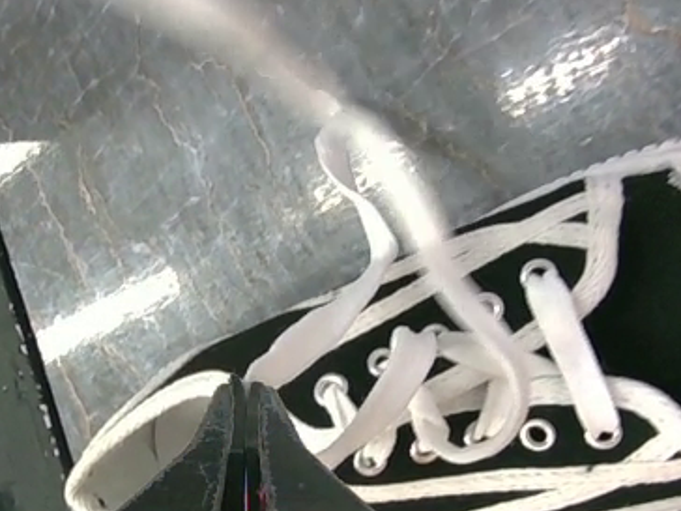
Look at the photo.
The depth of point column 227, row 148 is 29.2 cm.
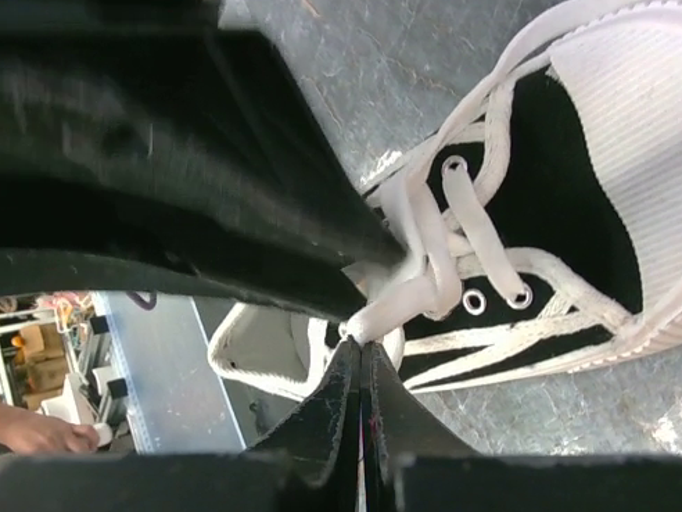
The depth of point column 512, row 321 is 16.5 cm.
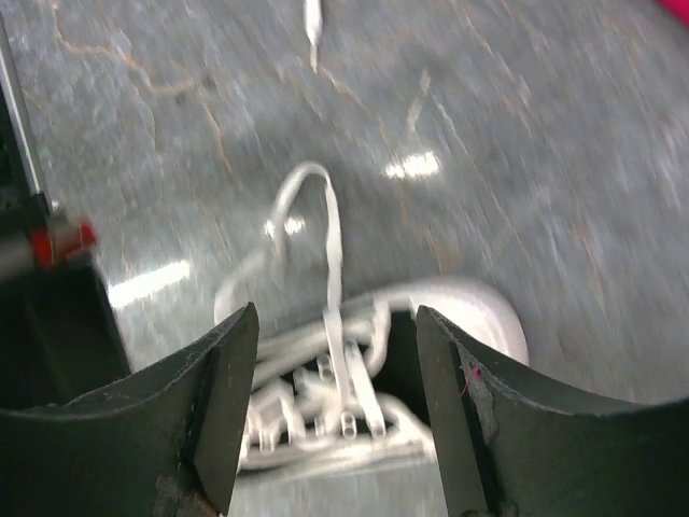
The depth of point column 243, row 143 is 29.9 cm.
